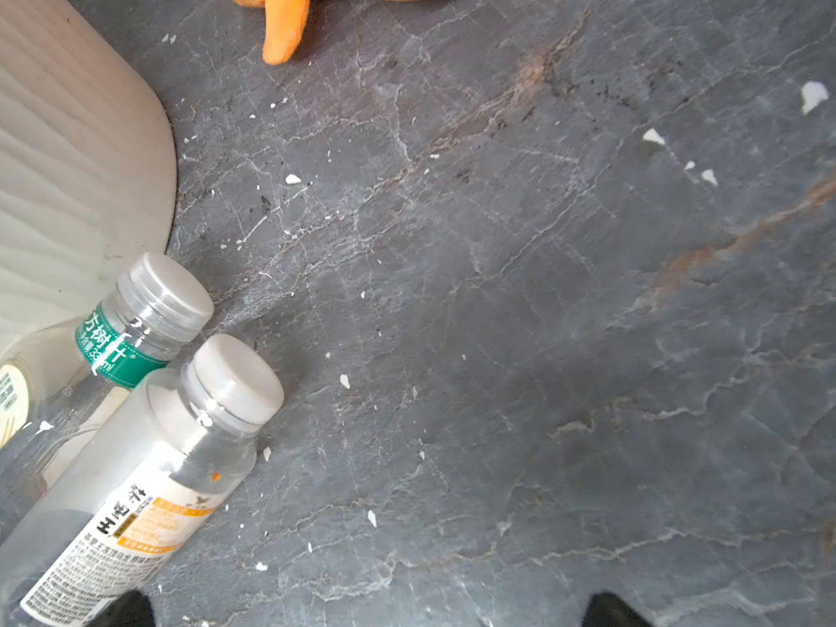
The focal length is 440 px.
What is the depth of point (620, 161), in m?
0.17
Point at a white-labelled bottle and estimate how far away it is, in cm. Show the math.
Pixel: (164, 461)
Edges: (79, 455), (178, 547)
Apparent span = sqrt((178 - 79)**2 + (547 - 455)**2) = 135 px
Physical span ~ 5.3 cm
Distance = focal length * physical span / apparent span = 440 * 5.3 / 135 = 17.3 cm
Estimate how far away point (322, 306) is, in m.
0.21
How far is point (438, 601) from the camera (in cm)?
17.1
